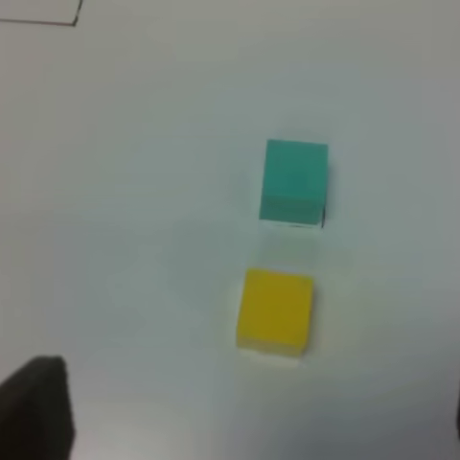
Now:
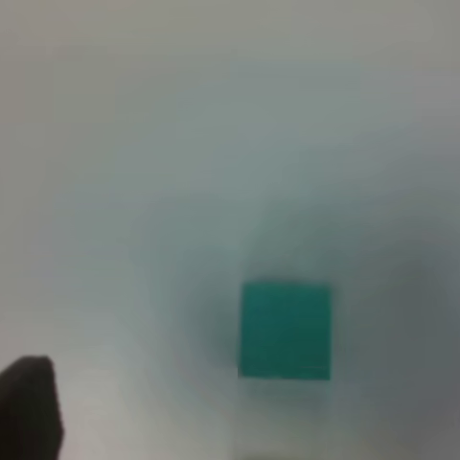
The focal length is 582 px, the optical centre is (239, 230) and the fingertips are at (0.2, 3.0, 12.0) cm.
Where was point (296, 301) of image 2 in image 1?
[303, 152]
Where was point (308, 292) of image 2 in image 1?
[311, 148]
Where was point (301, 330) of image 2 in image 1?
[306, 171]
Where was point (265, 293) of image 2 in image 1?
[283, 146]
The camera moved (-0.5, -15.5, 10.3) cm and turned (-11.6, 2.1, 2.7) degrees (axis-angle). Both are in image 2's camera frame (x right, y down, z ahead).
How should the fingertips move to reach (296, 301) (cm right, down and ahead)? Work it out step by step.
Match in image 1: (303, 152)
Lens distortion: small
With the camera's turn undone = (303, 152) rotated by (11.6, -2.1, -2.7) degrees = (277, 25)
Disparity in y = 25 - 301 = -276 px
Pixels from centre = 25 - 230 = -205 px
Depth = (focal length * move down - pixels from centre * move ahead) / disparity = (582 * (-15.5) - (-205) * 10.3) / (-276) = (-9021 - (-2111.5)) / (-276) = -6909.5 / (-276) = 25.0 cm
Right of the camera = (x - centre x) * depth / focal length = (296 - 239) * 25.0 / 582 = 2.4 cm
Down from the camera = (y - centre y) * depth / focal length = (301 - 230) * 25.0 / 582 = 3.0 cm
Offset = (right, down, depth) - fingertips = (2.4, 3.0, 25.0) - (0.2, 3.0, 12.0) = (2.2, 0.0, 13.0) cm
Between the fingers? no
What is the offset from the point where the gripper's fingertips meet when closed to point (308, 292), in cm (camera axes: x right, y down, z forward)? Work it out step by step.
Match in image 1: (311, 148)
Lens distortion: small
With the camera's turn undone = (311, 148) rotated by (11.6, -2.1, -2.7) degrees = (286, 20)
Disparity in y = 20 - 292 = -272 px
Pixels from centre = 20 - 230 = -210 px
Depth = (focal length * move down - pixels from centre * move ahead) / disparity = (582 * (-15.5) - (-210) * 10.3) / (-272) = (-9021 - (-2163)) / (-272) = -6858 / (-272) = 25.2 cm
Right of the camera = (x - centre x) * depth / focal length = (308 - 239) * 25.2 / 582 = 3.0 cm
Down from the camera = (y - centre y) * depth / focal length = (292 - 230) * 25.2 / 582 = 2.7 cm
Offset = (right, down, depth) - fingertips = (3.0, 2.7, 25.2) - (0.2, 3.0, 12.0) = (2.8, -0.3, 13.2) cm
Between the fingers? no
